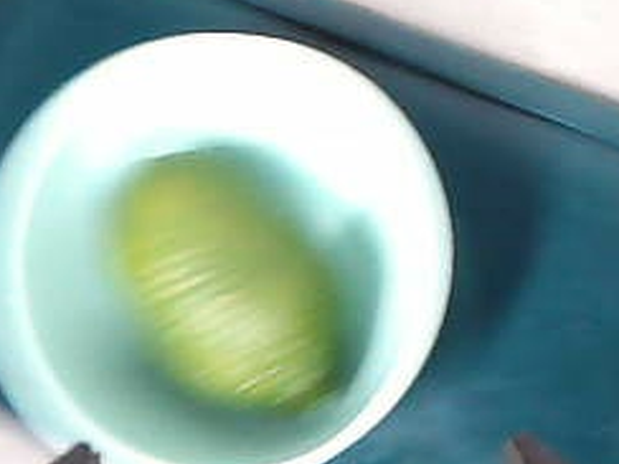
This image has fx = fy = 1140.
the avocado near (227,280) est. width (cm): 5
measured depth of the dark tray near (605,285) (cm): 33
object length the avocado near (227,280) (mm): 75
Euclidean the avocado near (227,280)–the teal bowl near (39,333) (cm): 5
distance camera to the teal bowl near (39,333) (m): 0.31
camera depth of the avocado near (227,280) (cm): 30
